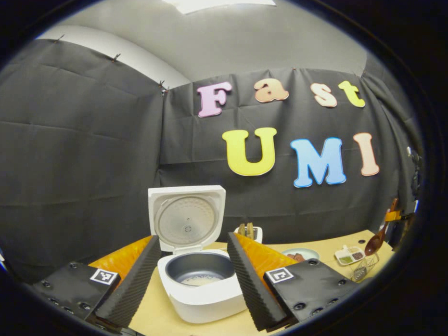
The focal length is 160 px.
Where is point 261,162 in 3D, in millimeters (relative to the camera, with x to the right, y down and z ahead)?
(230, -38, 930)

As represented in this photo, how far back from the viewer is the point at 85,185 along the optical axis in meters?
0.56

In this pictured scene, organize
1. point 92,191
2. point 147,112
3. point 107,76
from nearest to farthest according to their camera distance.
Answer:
point 92,191 < point 107,76 < point 147,112

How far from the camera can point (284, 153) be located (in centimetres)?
90.1

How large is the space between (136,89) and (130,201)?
1.01 metres

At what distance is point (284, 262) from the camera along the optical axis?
85 mm

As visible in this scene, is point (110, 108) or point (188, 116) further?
point (188, 116)

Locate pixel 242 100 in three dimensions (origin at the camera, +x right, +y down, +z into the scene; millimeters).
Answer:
(163, -572, 1045)

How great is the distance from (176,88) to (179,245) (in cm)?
150.2

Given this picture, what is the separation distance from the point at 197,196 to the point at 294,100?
974 millimetres

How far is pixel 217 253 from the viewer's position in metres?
0.48

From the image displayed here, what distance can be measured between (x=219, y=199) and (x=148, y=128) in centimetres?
94.1

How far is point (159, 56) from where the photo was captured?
1948 mm

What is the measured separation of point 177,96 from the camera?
125.5 cm

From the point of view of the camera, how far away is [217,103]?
1123mm

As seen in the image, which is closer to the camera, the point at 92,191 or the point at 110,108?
the point at 92,191

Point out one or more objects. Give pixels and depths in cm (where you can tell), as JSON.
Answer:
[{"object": "lid", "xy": [186, 217], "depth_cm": 47.3}, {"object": "rice cooker", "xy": [201, 295]}, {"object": "dark inner pot", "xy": [198, 272], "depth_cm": 44.9}, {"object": "wire chopstick holder", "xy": [360, 270]}]

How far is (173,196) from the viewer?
43.2 cm
